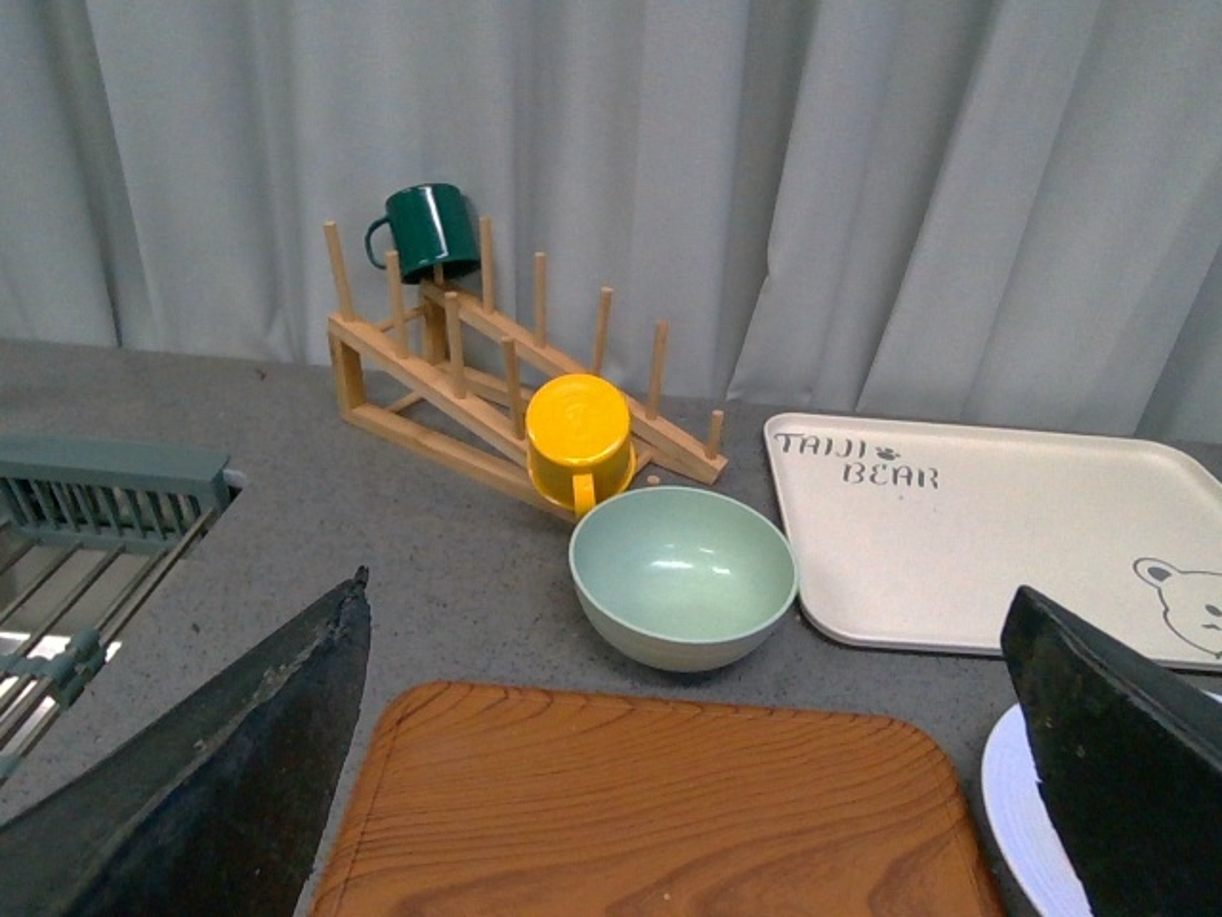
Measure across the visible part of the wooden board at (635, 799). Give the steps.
Actual size: about 30.6 cm
Edge pixels: (352, 799), (963, 799)
Size in the image = 963 - 352 = 611 px
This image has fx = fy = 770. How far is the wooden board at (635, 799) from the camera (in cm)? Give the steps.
Distance = focal length * actual size / size in the image = 770 * 30.6 / 611 = 38.6 cm
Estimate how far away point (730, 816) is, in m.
0.371
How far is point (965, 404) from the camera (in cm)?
72.6
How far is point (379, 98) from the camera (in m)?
0.619
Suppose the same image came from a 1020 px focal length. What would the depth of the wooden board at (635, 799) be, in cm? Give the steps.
Distance = focal length * actual size / size in the image = 1020 * 30.6 / 611 = 51.1 cm
